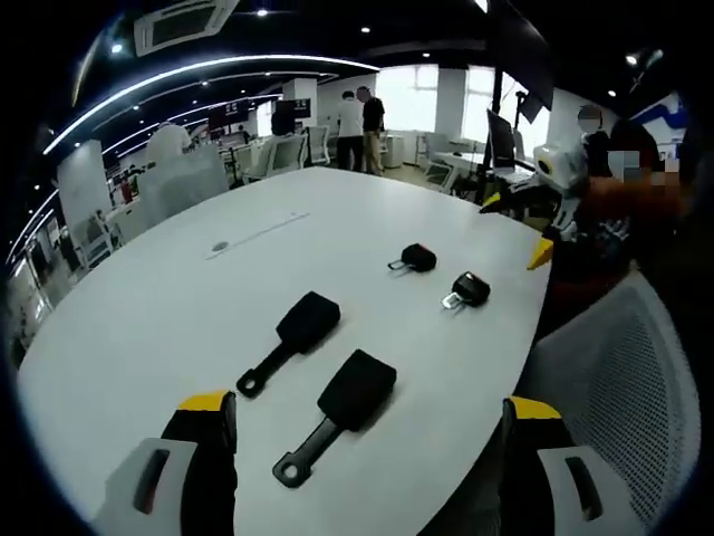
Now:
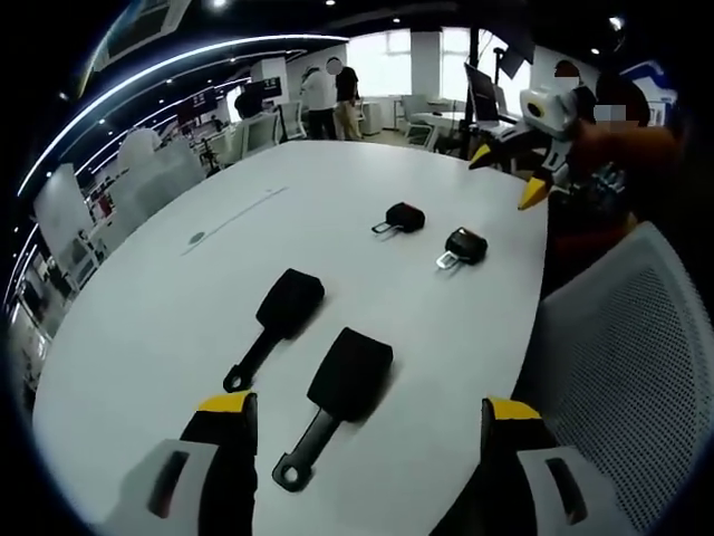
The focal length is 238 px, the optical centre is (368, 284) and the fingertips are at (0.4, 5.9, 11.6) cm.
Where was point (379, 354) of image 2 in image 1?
[385, 375]
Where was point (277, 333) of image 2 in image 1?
[293, 347]
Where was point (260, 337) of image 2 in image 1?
[277, 348]
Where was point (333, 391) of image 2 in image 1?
[340, 402]
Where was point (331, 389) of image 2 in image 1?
[340, 400]
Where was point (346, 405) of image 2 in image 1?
[350, 416]
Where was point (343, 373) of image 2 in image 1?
[353, 386]
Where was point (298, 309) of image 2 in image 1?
[315, 329]
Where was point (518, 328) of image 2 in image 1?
[510, 366]
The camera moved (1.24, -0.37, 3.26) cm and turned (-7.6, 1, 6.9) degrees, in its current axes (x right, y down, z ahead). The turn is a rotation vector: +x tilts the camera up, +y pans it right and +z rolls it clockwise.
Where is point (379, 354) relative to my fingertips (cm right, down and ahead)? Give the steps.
Match in image 1: (385, 375)
Lens distortion: too large to triangulate
Estimated depth ~ 19.1 cm
Right of the camera ~ 0.9 cm
Down from the camera ~ 5.8 cm
From the fingertips = (right, down, depth) - fingertips = (0.9, 5.8, 19.1) - (0.4, 5.9, 11.6) = (0.5, -0.1, 7.5) cm
If I closed now, would that point be between the fingertips? no
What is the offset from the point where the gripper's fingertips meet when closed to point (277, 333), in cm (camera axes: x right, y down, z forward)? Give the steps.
Match in image 1: (293, 347)
Lens distortion: too large to triangulate
Estimated depth ~ 23.2 cm
Right of the camera ~ -9.6 cm
Down from the camera ~ 5.1 cm
From the fingertips = (right, down, depth) - fingertips = (-9.6, 5.1, 23.2) - (0.4, 5.9, 11.6) = (-10.0, -0.8, 11.6) cm
If I closed now, would that point be between the fingertips? no
